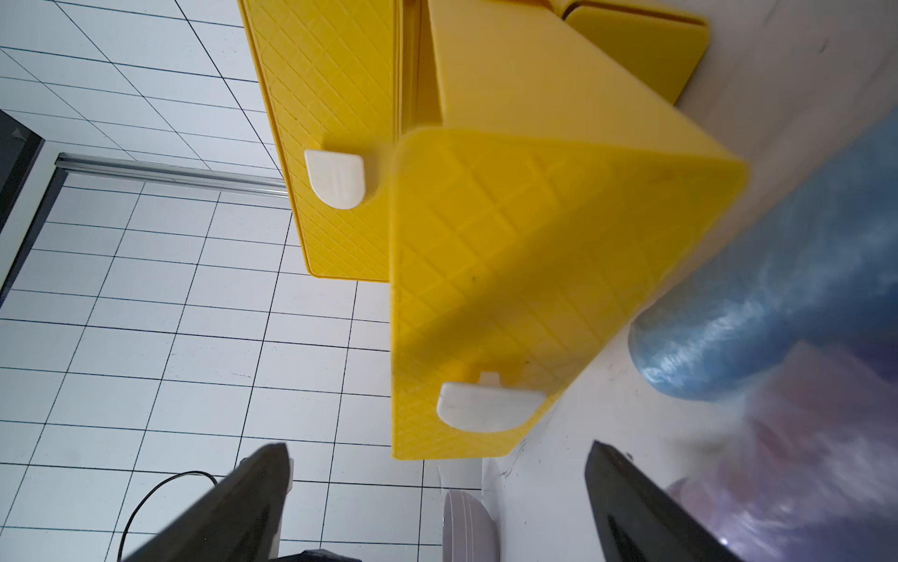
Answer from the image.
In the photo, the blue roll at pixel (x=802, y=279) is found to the right of the gripper.
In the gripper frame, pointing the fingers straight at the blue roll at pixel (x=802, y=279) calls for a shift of 3.6 in right and 2.1 in up.
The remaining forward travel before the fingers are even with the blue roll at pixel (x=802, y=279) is 0.4 in.
